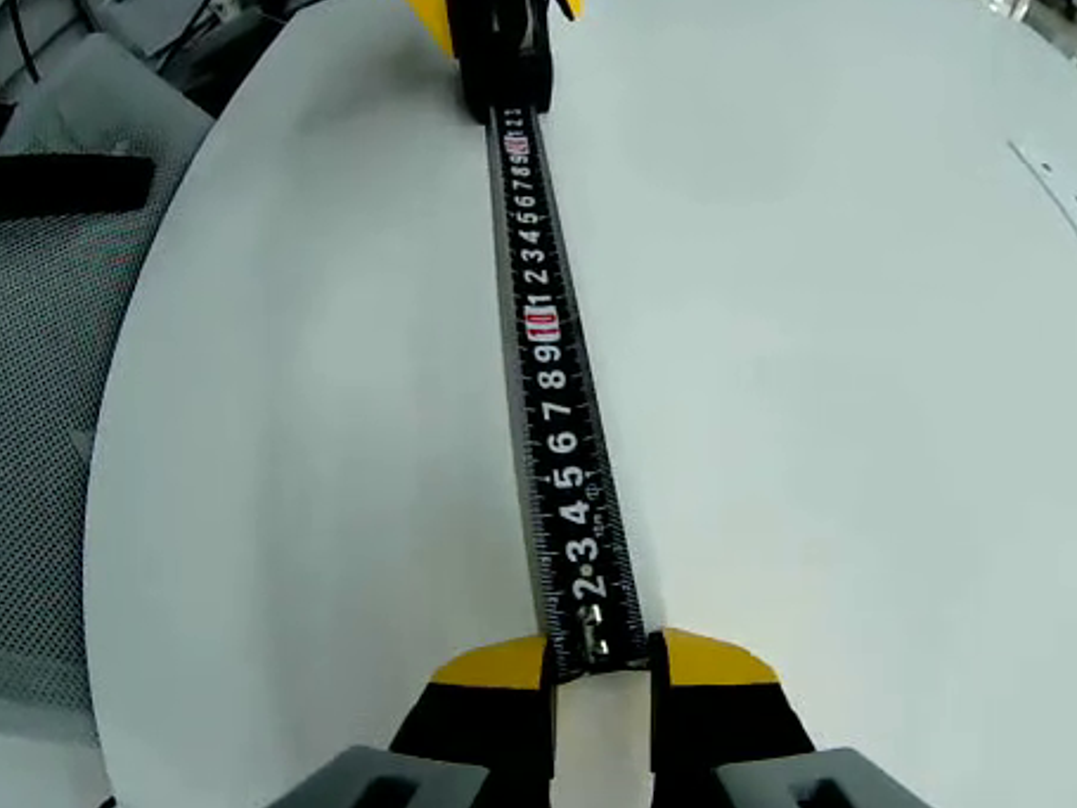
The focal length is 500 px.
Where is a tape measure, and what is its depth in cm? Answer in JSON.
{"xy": [576, 529], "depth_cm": 12.6}
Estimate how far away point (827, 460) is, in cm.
14.8
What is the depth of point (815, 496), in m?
0.144
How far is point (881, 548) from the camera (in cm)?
13.6
